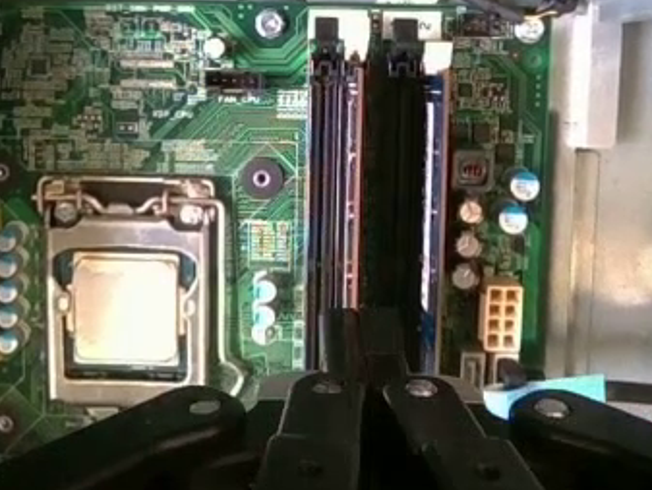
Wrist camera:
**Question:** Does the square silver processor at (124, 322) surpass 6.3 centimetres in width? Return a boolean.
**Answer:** False

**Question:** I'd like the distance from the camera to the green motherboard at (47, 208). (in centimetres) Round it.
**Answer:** 22 centimetres or so.

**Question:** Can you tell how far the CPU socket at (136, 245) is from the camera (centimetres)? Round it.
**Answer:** That's 21 centimetres.

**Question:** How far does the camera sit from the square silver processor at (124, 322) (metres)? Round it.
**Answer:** It's roughly 0.22 metres from the lens.

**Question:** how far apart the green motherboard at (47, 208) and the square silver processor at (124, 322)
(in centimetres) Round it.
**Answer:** Estimated: 4 centimetres.

